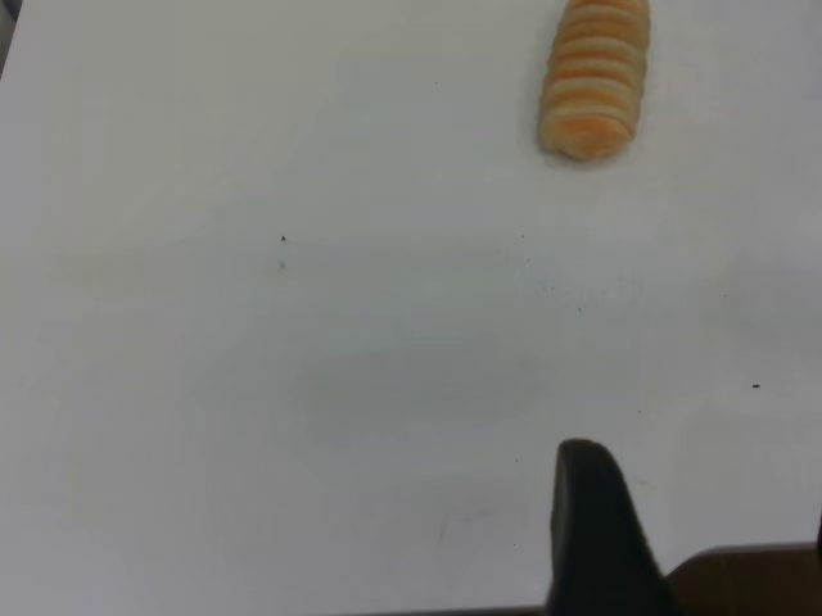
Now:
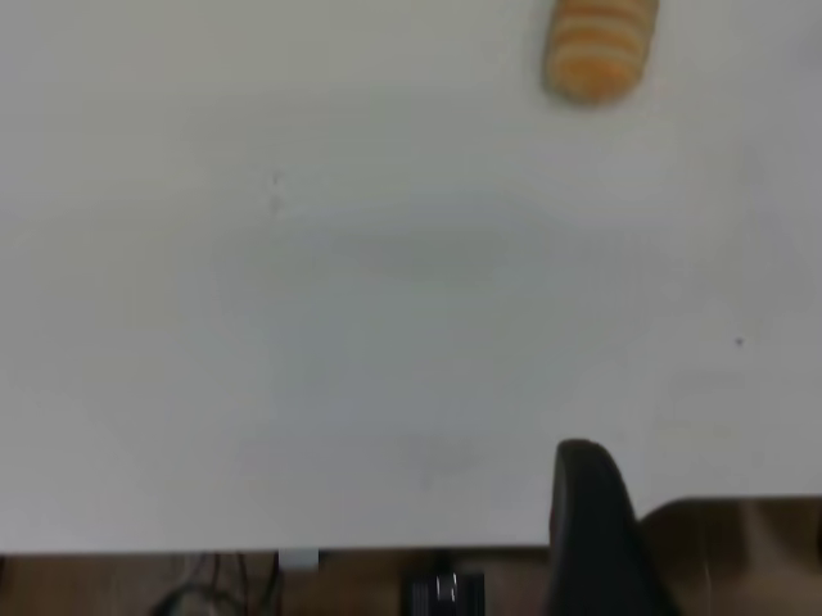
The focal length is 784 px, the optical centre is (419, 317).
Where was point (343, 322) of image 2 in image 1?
[346, 376]
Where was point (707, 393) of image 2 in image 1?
[726, 439]
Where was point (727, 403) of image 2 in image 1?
[748, 449]
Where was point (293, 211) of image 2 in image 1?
[295, 270]
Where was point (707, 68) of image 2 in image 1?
[699, 127]
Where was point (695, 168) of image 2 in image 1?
[695, 219]
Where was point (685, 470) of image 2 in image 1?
[709, 520]
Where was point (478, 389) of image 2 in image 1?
[486, 440]
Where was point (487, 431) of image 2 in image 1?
[497, 484]
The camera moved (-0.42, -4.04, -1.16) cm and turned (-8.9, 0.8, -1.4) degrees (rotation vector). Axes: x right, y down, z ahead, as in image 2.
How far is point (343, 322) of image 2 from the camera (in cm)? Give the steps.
Same point in image 1: (346, 376)
Lens distortion: small
Corrected for the turn = (346, 376) rotated by (8.9, -0.8, 1.4) degrees = (335, 252)
Shift in y = 252 - 322 = -70 px
Pixels from centre = 252 - 317 = -65 px
Depth = (focal length * move down - pixels from centre * move ahead) / shift = (784 * (-4.04) - (-65) * (-1.16)) / (-70) = (-3167.36 - 75.4) / (-70) = -3242.76 / (-70) = 46.3 cm
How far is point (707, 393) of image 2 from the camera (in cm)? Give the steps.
Same point in image 1: (726, 439)
Lens distortion: small
Corrected for the turn = (726, 439) rotated by (8.9, -0.8, 1.4) degrees = (708, 323)
Shift in y = 323 - 393 = -70 px
Pixels from centre = 323 - 317 = 6 px
Depth = (focal length * move down - pixels from centre * move ahead) / shift = (784 * (-4.04) - 6 * (-1.16)) / (-70) = (-3167.36 - (-6.96)) / (-70) = -3160.4 / (-70) = 45.1 cm
